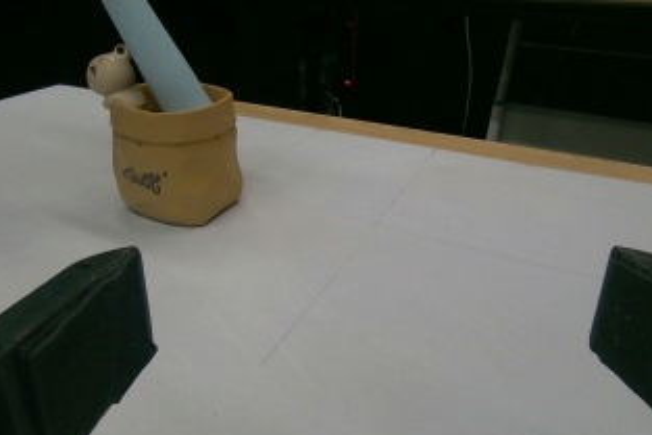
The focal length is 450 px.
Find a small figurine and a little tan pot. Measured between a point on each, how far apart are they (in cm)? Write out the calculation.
Small figurine: pixel (111, 78), depth: about 26.2 cm
Little tan pot: pixel (176, 159), depth: about 27.1 cm
Difference across the image: about 5.7 cm
Depth difference = 27.1 - 26.2 = 0.9 cm
Straight-line distance = sqrt(difference across the image^2 + depth difference^2) = sqrt(5.7^2 + 0.9^2) = 5.8 cm
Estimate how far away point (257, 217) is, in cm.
31.0
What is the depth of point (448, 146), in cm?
44.2
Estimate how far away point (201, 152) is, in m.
0.276
